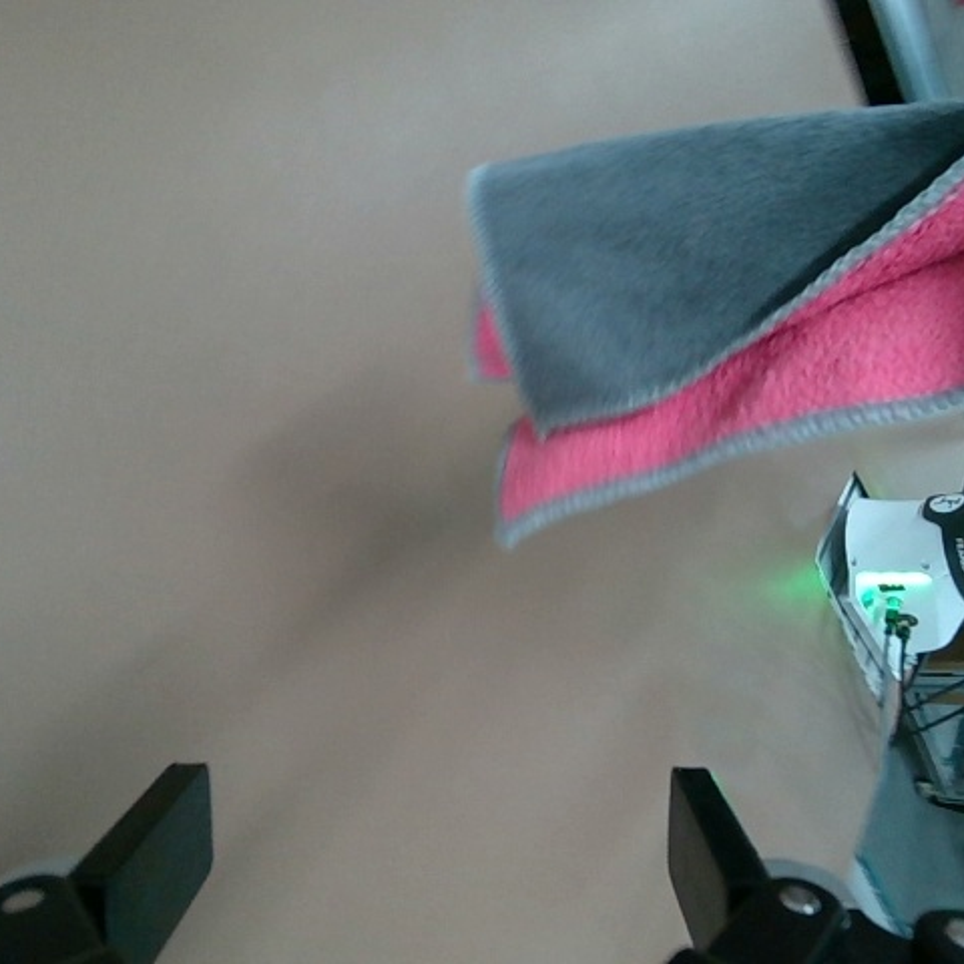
1. Check whether the towel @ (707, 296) sits less than 10 cm away from the jaw tips. True or false?
false
